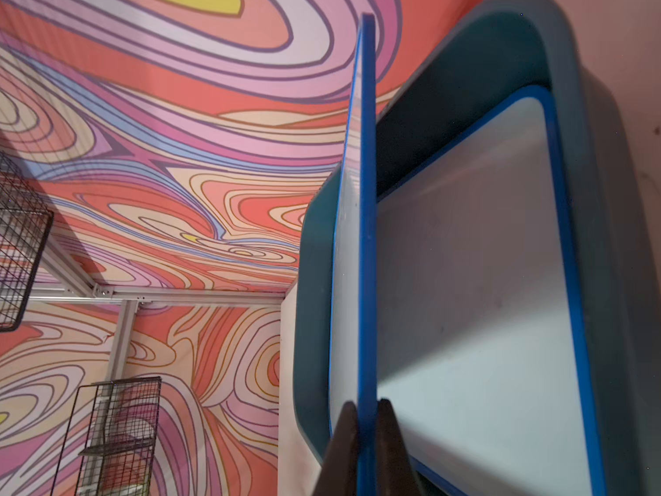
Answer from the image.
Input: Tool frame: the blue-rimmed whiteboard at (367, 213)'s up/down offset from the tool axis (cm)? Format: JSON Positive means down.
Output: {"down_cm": -5}
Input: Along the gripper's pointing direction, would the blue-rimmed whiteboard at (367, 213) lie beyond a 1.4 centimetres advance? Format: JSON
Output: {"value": true}
